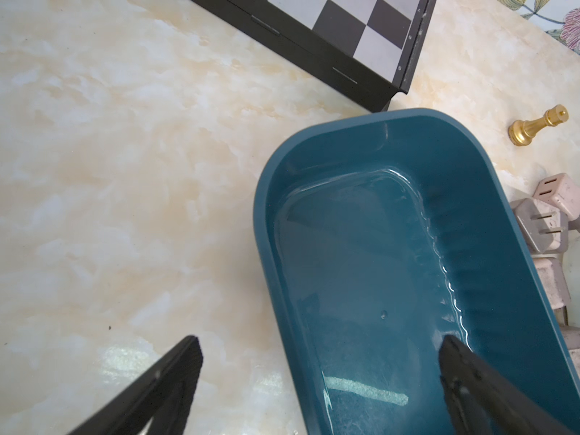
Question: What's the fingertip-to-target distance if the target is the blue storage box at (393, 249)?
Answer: About 120 millimeters

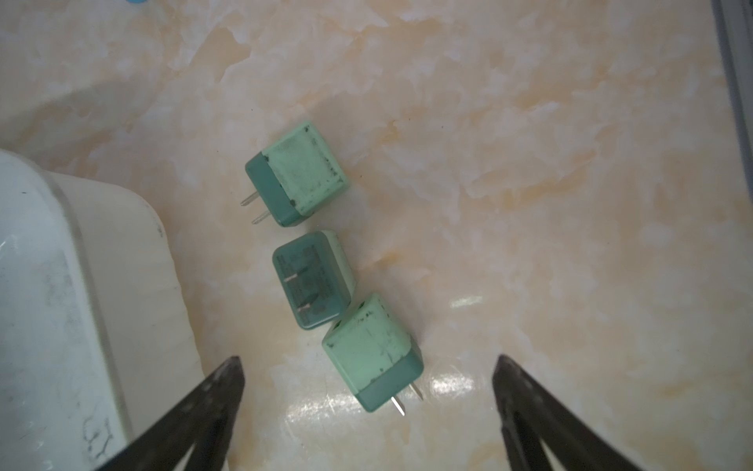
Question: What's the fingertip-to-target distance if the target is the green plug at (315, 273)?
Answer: About 54 millimeters

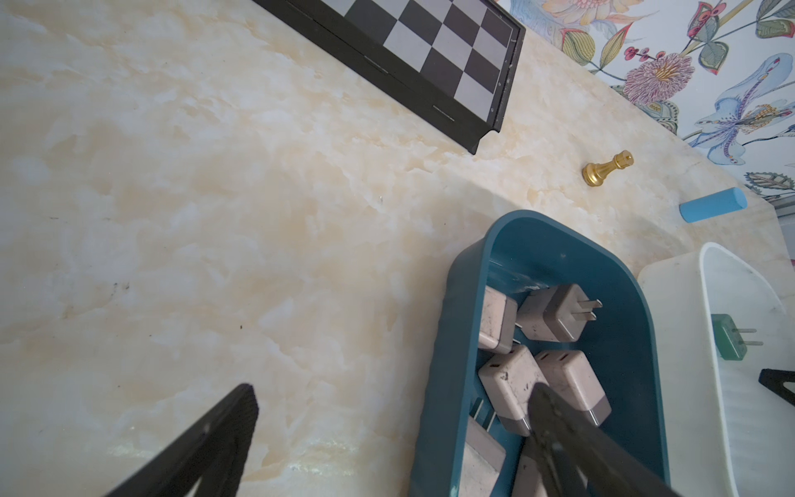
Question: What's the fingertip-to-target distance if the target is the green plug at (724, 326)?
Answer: About 440 millimeters

